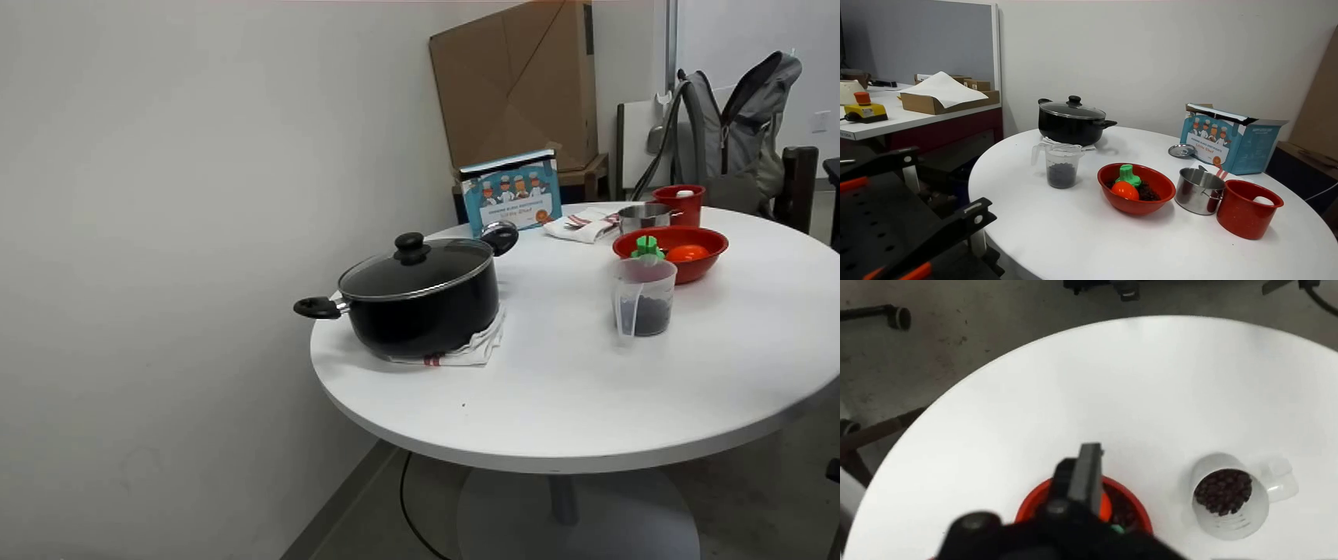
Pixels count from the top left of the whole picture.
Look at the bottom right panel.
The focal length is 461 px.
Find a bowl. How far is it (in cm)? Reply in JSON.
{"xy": [1141, 508], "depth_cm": 54.5}
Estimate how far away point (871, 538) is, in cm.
64.1
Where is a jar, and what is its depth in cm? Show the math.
Location: (1231, 524)
Edge pixels: (1190, 494), (1282, 500)
Apparent span = √((1282 - 1190)² + (500 - 494)²) = 92 px
Actual span ≈ 11.9 cm
Distance from the camera = focal length × actual span / apparent span = 461 × 11.9 / 92 = 59.6 cm
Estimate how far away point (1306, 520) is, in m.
0.580
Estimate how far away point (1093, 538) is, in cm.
10.3
